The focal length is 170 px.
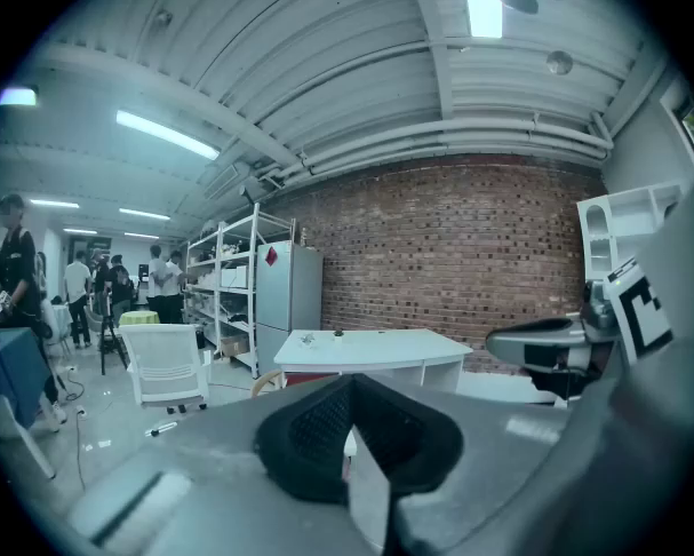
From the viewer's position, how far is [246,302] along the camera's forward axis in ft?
7.610

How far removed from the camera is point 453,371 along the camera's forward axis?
3.288ft

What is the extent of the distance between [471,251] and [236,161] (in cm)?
325.6

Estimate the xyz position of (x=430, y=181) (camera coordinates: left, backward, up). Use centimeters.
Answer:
(-83.5, -151.6, 97.2)

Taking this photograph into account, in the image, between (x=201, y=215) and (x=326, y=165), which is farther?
(x=201, y=215)

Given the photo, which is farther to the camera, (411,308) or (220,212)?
(220,212)

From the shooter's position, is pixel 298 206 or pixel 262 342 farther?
pixel 298 206

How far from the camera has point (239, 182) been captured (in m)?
2.190

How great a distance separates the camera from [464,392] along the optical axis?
114.6cm

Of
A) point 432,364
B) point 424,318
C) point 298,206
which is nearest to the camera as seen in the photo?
point 432,364

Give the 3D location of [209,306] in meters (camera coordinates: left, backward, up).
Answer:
(2.236, -2.350, -0.446)

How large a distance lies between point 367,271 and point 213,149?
2.139 metres

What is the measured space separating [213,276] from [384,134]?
2976 millimetres

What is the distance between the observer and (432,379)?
106.6cm

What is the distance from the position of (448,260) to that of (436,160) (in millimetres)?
1048

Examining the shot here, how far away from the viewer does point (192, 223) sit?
358.4 cm

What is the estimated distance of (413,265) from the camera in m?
1.590

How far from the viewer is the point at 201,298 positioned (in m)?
2.537

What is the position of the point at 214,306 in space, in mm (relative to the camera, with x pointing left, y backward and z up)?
(2057, -2265, -425)

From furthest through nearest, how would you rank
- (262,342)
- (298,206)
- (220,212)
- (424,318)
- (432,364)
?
1. (220,212)
2. (298,206)
3. (262,342)
4. (424,318)
5. (432,364)

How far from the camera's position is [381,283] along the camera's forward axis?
5.688ft

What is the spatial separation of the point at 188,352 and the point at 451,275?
80.58 inches

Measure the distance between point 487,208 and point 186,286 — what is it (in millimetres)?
5287
